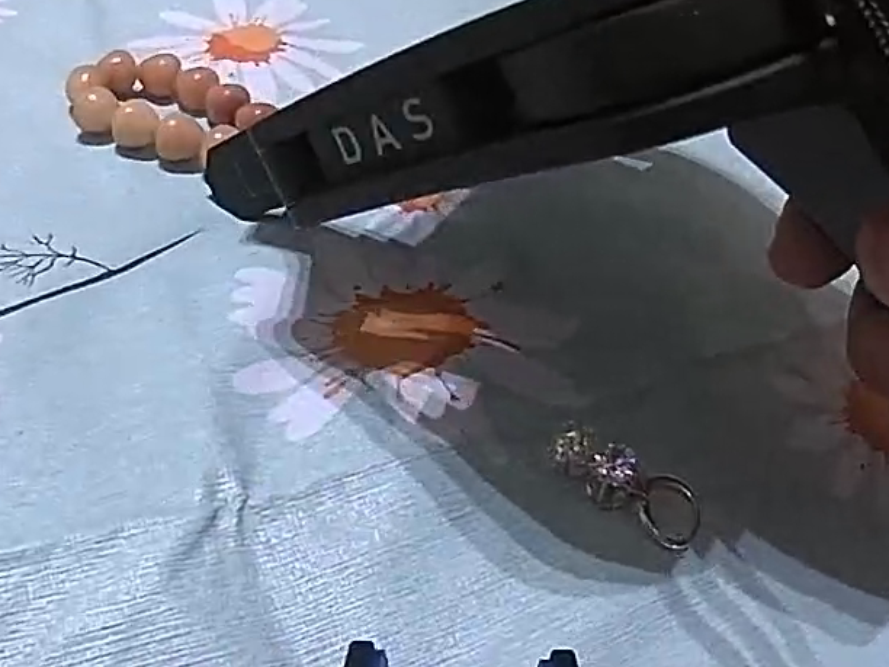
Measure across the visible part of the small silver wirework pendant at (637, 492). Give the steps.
Physical size ≈ 2.9 cm
Edges: (554, 440), (698, 530)
Apparent size = √((698 − 554)² + (530 − 440)²) = 170 px
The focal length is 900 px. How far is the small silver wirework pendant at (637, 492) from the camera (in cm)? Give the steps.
Distance from the camera = focal length × physical size ÷ apparent size = 900 × 2.9 ÷ 170 = 15.4 cm
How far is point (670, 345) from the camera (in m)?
0.172
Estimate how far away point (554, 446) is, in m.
0.150
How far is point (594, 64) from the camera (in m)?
0.089
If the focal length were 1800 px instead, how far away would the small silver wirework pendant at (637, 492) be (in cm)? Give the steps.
Distance from the camera = focal length × physical size ÷ apparent size = 1800 × 2.9 ÷ 170 = 30.7 cm
